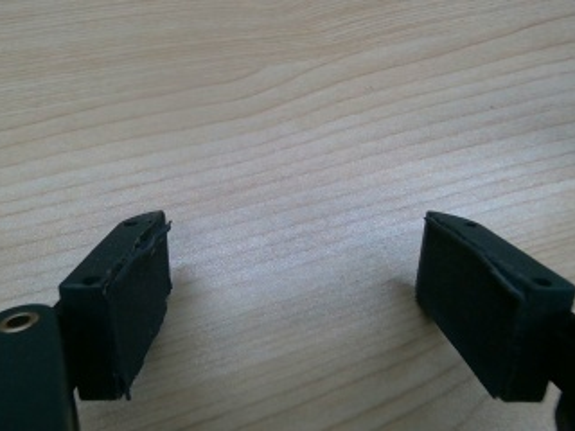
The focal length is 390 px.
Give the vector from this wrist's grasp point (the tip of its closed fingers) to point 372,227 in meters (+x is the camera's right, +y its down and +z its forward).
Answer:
(0.025, -0.004, 0.005)

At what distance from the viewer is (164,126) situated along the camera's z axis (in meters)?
0.133

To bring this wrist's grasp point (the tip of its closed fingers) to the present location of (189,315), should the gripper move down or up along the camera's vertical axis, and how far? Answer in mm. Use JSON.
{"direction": "down", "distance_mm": 19}

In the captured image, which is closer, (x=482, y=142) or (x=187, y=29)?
(x=482, y=142)

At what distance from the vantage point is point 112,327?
0.062 meters

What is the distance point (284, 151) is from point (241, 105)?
26 millimetres

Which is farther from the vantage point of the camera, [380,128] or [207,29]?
[207,29]

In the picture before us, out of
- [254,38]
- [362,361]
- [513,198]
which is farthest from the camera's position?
[254,38]

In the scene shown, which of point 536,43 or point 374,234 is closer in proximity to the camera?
point 374,234

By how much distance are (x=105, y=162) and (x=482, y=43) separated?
0.504 ft

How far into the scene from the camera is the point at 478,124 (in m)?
0.142

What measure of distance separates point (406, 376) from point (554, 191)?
0.078m

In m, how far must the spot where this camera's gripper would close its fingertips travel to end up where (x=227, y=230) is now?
0.018

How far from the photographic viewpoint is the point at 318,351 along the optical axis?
10.0 cm

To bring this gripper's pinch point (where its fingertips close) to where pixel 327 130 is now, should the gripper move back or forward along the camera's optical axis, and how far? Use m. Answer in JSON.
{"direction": "forward", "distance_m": 0.022}

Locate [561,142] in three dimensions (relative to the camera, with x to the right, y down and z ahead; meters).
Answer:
(0.093, -0.025, 0.140)

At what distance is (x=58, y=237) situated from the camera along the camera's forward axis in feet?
0.360

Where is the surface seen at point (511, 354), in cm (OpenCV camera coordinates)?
(3.7, 2.3, 6.8)

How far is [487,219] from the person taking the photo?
0.122 metres

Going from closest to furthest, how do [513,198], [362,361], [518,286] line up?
1. [518,286]
2. [362,361]
3. [513,198]

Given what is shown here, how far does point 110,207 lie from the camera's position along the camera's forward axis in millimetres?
116

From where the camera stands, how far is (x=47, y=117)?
0.132m

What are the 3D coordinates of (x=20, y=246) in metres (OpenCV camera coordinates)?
(-0.078, 0.009, 0.108)

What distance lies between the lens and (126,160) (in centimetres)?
12.5

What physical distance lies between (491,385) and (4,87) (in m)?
0.177
